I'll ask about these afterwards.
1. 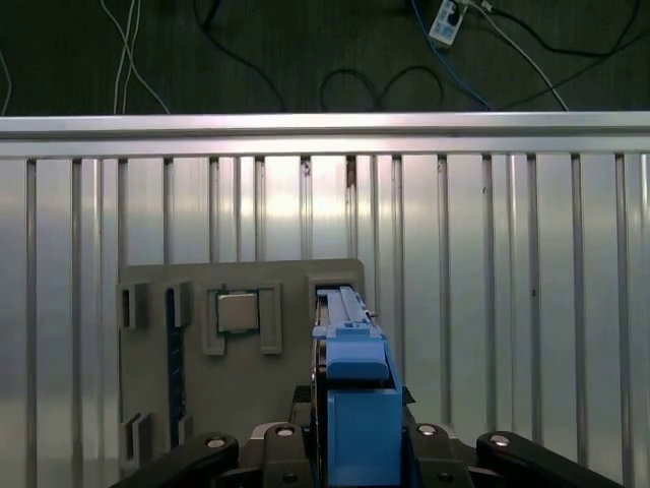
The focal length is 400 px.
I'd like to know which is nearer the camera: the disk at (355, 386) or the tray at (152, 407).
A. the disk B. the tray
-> A. the disk
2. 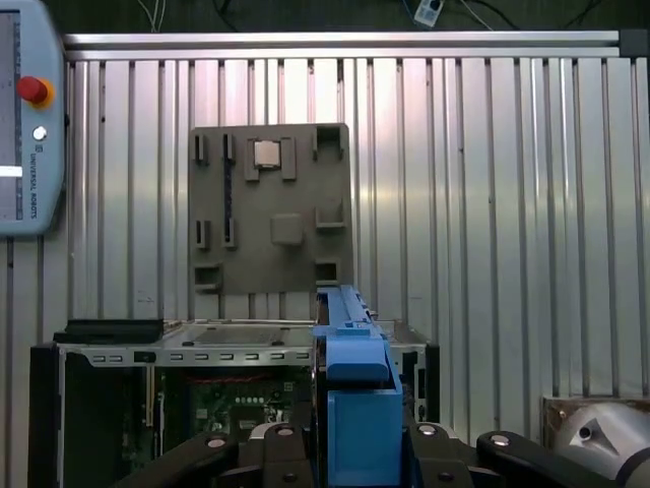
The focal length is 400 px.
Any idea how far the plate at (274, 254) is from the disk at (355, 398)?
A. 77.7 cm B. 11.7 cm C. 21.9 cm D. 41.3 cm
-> D. 41.3 cm
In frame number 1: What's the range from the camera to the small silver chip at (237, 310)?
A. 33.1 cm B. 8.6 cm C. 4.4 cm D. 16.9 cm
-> A. 33.1 cm
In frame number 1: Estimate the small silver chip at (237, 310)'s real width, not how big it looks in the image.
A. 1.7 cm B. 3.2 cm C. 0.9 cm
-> B. 3.2 cm
